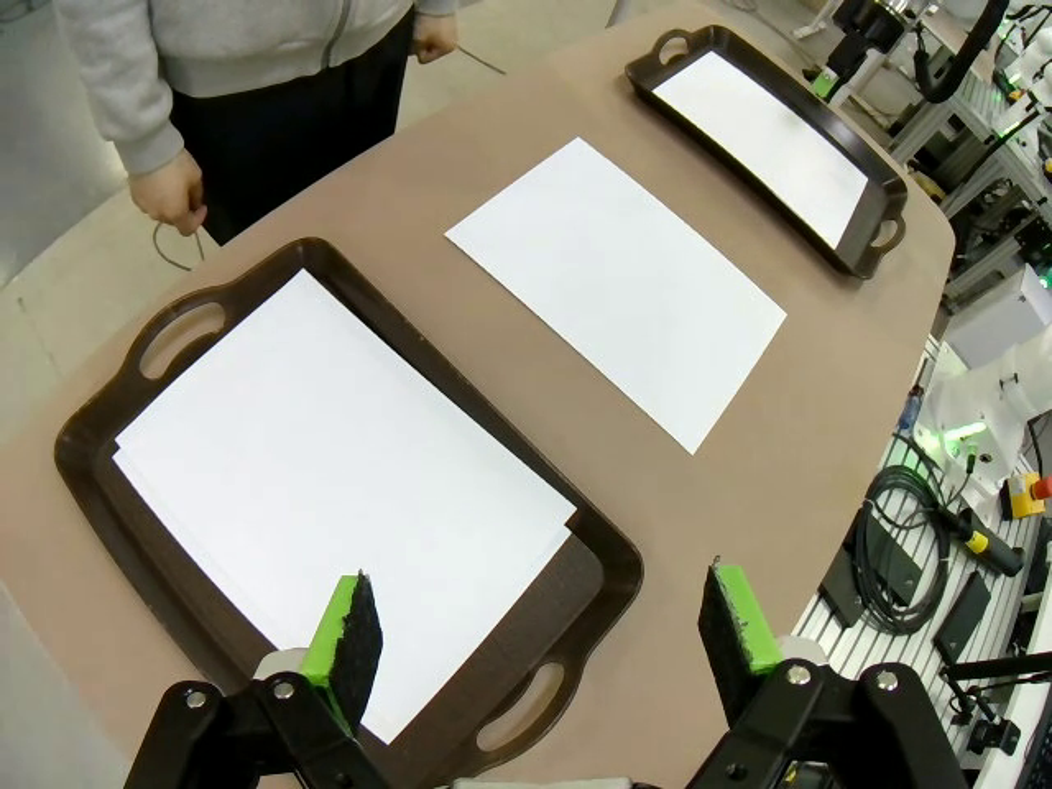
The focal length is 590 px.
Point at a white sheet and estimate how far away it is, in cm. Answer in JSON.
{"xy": [589, 250], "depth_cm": 55.3}
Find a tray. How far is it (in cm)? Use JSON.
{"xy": [576, 600], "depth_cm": 43.0}
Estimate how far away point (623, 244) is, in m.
0.566
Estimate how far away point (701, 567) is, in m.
0.466
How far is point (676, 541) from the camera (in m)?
0.469
